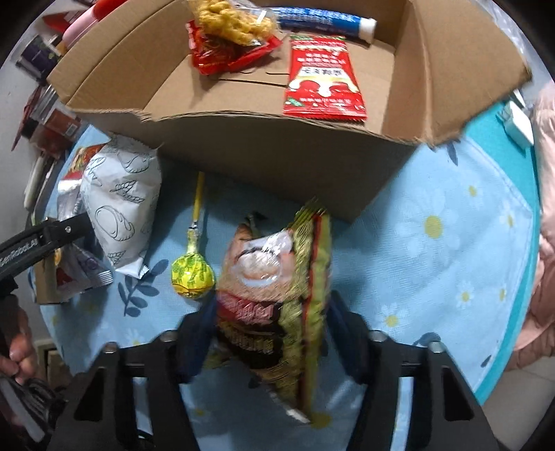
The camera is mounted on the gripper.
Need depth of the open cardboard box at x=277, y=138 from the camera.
The open cardboard box at x=277, y=138 lies at roughly 5.8 cm from the camera.
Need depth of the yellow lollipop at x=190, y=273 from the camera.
The yellow lollipop at x=190, y=273 lies at roughly 11.4 cm from the camera.
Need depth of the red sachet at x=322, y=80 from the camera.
The red sachet at x=322, y=80 lies at roughly 12.9 cm from the camera.
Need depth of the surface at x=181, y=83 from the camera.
The surface at x=181, y=83 lies at roughly 16.6 cm from the camera.
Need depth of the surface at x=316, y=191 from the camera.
The surface at x=316, y=191 lies at roughly 9.5 cm from the camera.
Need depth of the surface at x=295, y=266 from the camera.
The surface at x=295, y=266 lies at roughly 8.1 cm from the camera.
